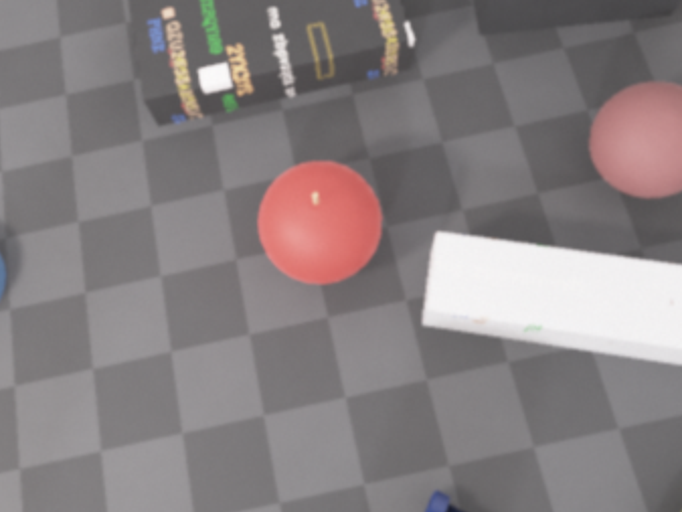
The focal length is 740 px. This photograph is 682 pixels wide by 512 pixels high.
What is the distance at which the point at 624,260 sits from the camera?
1.322ft

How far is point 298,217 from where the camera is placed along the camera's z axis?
0.391 m

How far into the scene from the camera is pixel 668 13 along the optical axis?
0.486 metres

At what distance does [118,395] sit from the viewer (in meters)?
0.429

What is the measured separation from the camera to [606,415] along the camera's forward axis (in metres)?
0.418

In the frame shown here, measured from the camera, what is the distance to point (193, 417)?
424 millimetres

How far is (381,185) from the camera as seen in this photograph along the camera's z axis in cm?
46.3

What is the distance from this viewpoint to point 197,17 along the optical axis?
1.514 ft

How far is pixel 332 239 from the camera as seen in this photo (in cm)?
39.1
